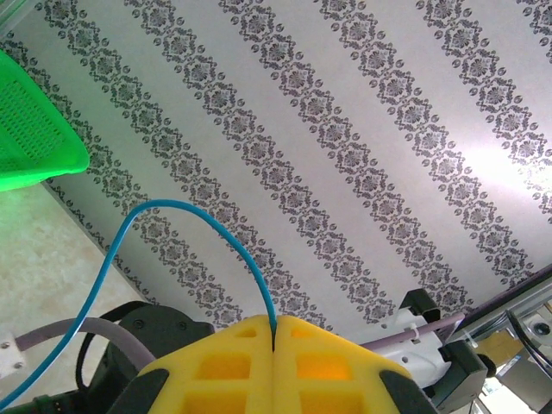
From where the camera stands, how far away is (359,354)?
7.1 centimetres

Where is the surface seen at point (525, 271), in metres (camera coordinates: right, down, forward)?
(0.514, 0.124, 0.675)

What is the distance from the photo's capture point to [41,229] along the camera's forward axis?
0.534 metres

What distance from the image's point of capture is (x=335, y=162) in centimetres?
64.7

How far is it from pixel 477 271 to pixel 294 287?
14.63 inches

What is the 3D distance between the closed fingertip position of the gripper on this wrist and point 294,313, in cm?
65.4

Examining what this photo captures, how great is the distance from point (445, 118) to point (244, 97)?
14.63 inches

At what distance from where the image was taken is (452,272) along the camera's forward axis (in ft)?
2.245

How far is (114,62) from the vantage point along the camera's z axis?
62.7 cm

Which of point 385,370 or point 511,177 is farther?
point 511,177

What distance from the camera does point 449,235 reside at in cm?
66.7

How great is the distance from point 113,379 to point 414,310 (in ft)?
0.918

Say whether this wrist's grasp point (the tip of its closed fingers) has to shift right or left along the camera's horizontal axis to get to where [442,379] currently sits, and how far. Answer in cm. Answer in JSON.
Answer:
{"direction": "right", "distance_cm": 15.9}

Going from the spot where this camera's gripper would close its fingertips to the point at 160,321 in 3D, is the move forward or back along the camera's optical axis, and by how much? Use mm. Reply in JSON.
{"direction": "forward", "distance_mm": 120}

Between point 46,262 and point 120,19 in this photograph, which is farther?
point 120,19

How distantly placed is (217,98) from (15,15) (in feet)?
1.285

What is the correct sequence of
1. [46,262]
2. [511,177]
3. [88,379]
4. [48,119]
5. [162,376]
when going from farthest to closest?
[511,177] > [48,119] > [46,262] > [88,379] > [162,376]

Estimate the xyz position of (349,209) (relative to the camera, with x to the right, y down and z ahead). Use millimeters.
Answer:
(156, -1, 666)

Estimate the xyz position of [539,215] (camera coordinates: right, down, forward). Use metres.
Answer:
(0.521, 0.010, 0.648)

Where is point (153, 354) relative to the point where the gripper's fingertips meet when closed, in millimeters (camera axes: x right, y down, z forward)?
(-68, 49, 101)

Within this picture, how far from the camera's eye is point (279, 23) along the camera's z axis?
59.8 centimetres

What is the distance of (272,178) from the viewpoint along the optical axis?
25.95 inches

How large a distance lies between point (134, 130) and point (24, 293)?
1.124 feet

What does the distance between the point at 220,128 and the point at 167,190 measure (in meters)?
0.162

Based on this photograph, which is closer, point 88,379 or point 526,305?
point 88,379

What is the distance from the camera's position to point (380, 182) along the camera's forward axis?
2.135ft

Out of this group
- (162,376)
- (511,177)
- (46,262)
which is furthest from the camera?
(511,177)
